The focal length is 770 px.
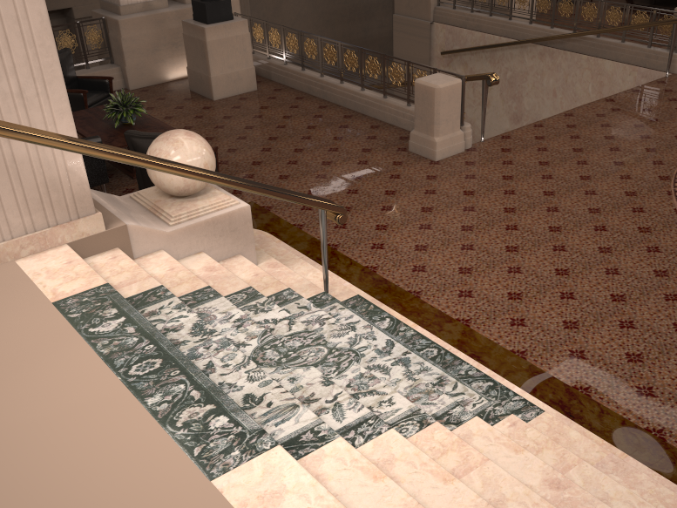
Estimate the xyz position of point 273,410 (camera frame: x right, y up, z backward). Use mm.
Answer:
(-310, -744, -3602)

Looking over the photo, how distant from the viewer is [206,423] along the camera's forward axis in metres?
3.34

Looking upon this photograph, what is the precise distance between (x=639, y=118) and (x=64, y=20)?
43.4ft

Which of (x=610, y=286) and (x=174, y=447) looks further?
(x=610, y=286)

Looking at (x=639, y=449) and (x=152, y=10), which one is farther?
(x=152, y=10)

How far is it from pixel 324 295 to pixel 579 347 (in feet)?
6.03

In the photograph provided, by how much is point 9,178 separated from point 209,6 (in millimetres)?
6446

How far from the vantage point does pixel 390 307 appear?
19.4 ft

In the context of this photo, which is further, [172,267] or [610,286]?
[610,286]

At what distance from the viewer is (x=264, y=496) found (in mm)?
2937

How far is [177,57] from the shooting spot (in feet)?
38.2

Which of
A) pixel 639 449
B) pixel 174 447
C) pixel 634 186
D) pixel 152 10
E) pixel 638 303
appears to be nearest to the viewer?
pixel 174 447

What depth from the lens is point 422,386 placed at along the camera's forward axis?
431 cm

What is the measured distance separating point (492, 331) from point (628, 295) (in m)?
1.20

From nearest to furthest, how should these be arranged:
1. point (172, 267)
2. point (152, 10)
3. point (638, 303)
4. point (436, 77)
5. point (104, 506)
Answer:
1. point (104, 506)
2. point (172, 267)
3. point (638, 303)
4. point (436, 77)
5. point (152, 10)

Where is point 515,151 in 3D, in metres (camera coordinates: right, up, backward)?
(1.97, 1.14, -8.63)

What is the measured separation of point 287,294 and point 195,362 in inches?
54.4

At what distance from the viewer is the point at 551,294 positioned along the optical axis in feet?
19.5

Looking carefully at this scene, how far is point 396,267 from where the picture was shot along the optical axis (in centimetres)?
644

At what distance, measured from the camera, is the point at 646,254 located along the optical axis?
644 cm

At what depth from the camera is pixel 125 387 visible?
359cm

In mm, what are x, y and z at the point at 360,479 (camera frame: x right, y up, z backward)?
(92, -952, -3177)

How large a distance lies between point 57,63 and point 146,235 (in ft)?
4.11
